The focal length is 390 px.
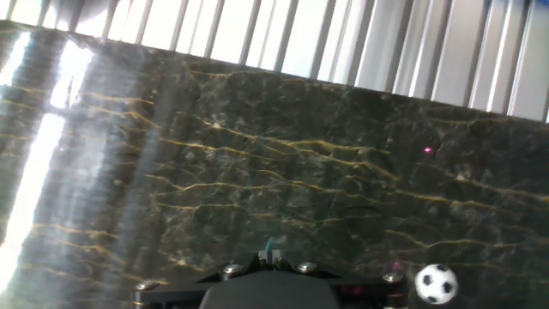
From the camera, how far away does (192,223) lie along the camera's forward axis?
0.396 meters

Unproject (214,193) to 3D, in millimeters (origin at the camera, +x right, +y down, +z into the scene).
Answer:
(-64, 44, 398)

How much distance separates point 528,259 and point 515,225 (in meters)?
0.037

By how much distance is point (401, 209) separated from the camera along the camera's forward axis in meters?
0.395

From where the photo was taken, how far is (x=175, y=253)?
394 millimetres

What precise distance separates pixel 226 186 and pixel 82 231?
153 millimetres

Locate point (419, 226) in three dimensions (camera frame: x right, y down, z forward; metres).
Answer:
(0.144, 0.076, 0.394)

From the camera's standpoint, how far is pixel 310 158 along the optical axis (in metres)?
0.400

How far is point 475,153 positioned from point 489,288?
0.136 metres

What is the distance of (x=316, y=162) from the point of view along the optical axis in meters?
0.400

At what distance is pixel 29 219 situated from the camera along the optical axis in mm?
399

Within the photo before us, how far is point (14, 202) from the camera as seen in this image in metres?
0.401

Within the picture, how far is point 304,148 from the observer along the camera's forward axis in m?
0.401

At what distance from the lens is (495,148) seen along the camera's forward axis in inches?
15.74

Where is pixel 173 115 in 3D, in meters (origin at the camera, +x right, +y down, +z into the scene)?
(-0.108, -0.037, 0.405)

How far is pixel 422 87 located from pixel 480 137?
7.8 cm

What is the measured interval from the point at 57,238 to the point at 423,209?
37.4cm

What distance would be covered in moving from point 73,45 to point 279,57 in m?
0.218
